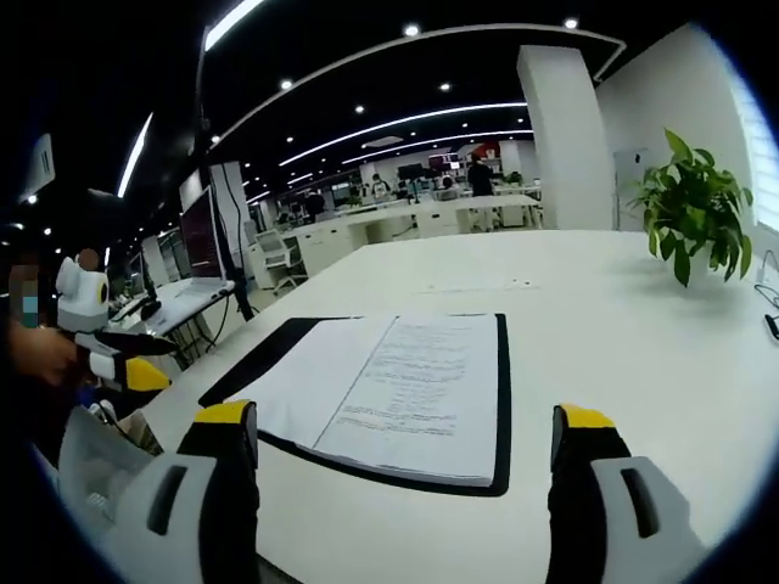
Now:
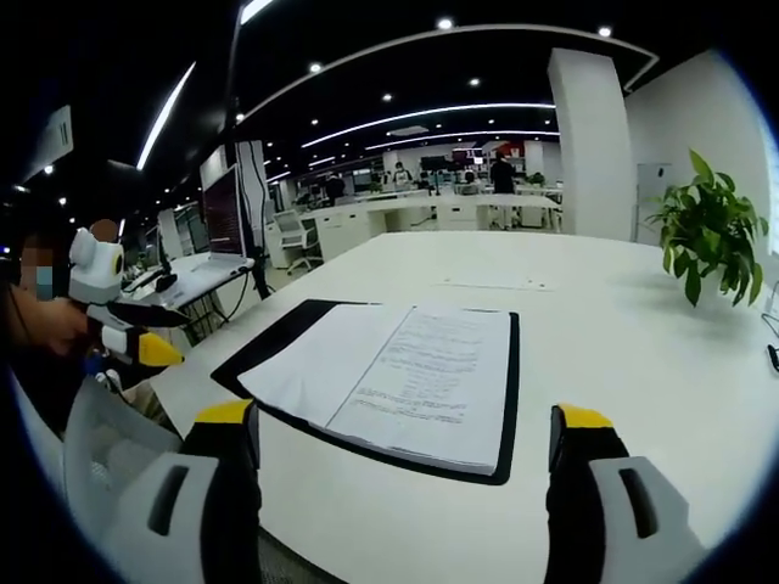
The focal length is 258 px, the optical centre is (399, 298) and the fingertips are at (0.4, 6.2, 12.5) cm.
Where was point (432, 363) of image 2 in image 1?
[418, 374]
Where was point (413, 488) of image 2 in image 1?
[407, 506]
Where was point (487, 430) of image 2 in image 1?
[480, 439]
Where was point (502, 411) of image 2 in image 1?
[495, 419]
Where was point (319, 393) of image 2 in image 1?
[306, 413]
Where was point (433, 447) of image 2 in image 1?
[424, 462]
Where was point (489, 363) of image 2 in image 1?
[478, 369]
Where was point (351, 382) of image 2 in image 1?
[336, 400]
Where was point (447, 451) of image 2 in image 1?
[439, 466]
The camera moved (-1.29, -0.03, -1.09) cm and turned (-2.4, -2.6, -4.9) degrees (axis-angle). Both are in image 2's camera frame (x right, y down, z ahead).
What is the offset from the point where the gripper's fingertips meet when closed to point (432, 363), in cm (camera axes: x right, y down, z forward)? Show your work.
In image 1: (418, 374)
Lens distortion: small
With the camera's turn undone = (418, 374) rotated by (2.4, 2.6, 4.9) degrees = (423, 364)
Shift in x = 423 - 432 = -9 px, too small to triangulate
Estimated depth ≈ 33.6 cm
Right of the camera ≈ 4.4 cm
Down from the camera ≈ 8.7 cm
From the fingertips = (right, down, depth) - fingertips = (4.4, 8.7, 33.6) - (0.4, 6.2, 12.5) = (4.0, 2.5, 21.1) cm
Would the fingertips close on that exact spot? no
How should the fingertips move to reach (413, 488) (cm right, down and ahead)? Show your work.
In image 1: (407, 506)
Lens distortion: too large to triangulate
Estimated depth ≈ 18.8 cm
Right of the camera ≈ 1.2 cm
Down from the camera ≈ 17.3 cm
From the fingertips = (right, down, depth) - fingertips = (1.2, 17.3, 18.8) - (0.4, 6.2, 12.5) = (0.8, 11.1, 6.3) cm
Would the fingertips close on that exact spot? no
